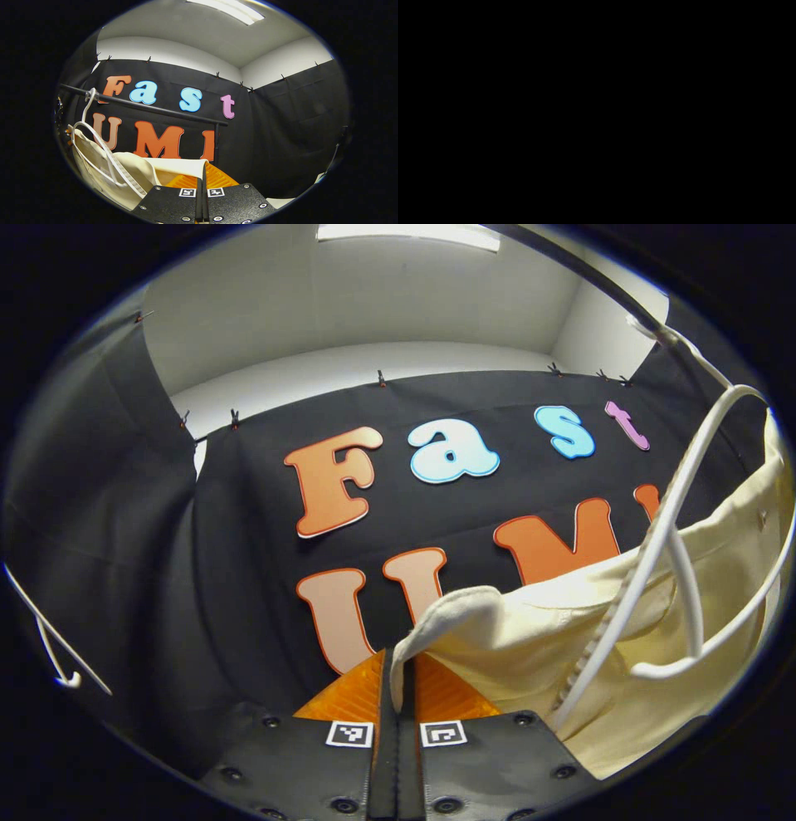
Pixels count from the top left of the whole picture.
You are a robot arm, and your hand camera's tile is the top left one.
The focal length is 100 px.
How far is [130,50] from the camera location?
101.5cm

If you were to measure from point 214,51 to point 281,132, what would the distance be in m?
2.434

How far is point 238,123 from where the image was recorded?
1035mm

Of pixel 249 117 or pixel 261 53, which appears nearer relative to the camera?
pixel 249 117

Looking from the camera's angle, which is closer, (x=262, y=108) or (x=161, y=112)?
(x=161, y=112)

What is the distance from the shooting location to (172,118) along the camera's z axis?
0.754m

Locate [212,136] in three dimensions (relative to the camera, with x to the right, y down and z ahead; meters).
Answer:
(0.109, 0.219, 0.823)

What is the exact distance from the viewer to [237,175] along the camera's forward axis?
0.787 meters

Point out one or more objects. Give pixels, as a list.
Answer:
- cloth (142, 169)
- black rail (149, 107)

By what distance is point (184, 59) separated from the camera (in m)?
1.716

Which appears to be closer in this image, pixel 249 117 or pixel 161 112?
pixel 161 112

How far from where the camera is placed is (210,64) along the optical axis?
2027 mm

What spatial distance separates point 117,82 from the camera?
64.1 centimetres

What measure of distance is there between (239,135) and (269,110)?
1.794ft

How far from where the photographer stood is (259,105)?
45.32 inches

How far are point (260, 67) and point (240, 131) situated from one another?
2028mm

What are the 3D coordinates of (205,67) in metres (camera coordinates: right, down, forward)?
(0.129, -1.165, 1.936)

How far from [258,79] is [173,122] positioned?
83.70 inches
